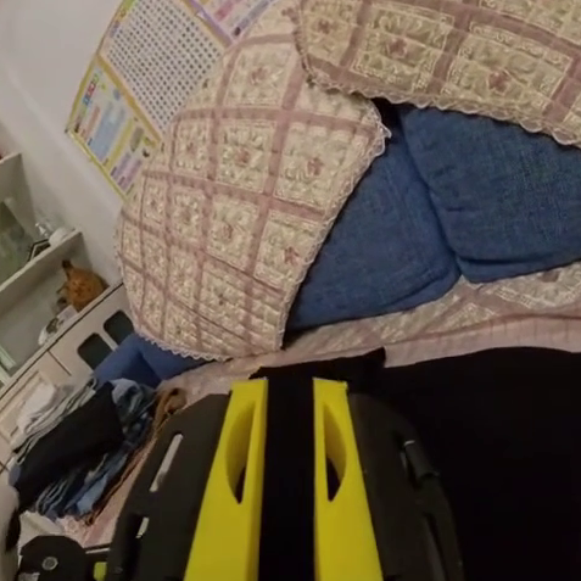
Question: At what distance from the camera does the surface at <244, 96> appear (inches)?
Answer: About 26.6 inches.

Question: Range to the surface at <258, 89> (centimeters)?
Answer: About 65.2 centimeters.

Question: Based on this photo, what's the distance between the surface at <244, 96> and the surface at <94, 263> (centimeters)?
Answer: About 156.1 centimeters.

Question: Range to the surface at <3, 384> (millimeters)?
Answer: About 1242 millimeters.

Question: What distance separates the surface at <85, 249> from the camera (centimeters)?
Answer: About 179.0 centimeters.

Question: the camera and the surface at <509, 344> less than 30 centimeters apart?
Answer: No.

